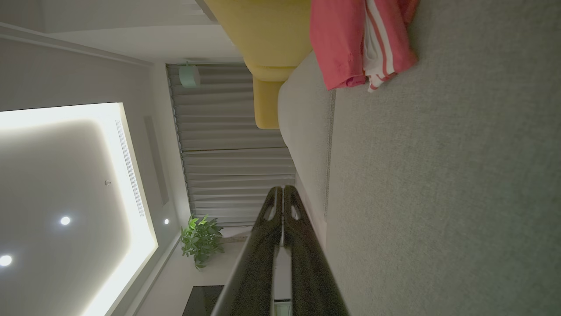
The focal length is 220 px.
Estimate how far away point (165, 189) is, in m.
3.40
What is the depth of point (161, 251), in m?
3.21
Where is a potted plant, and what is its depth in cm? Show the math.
Position in the image: (201, 235)
Opposite edges: (188, 223), (212, 254)
Span in pixels = √((212 - 188)² + (254 - 223)²) = 39 px
Real span ≈ 59.5 cm
Depth = focal length × real span / span in pixels = 220 × 59.5 / 39 = 335.6 cm
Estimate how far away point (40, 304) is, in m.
1.44
